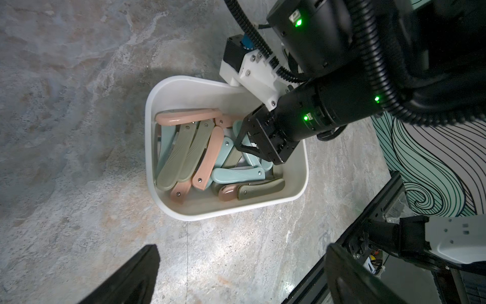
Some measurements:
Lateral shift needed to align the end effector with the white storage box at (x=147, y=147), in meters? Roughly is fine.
Left by 0.10 m

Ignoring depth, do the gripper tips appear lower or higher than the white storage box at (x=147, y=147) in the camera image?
Lower

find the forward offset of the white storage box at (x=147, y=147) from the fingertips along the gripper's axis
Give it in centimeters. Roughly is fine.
~10 cm

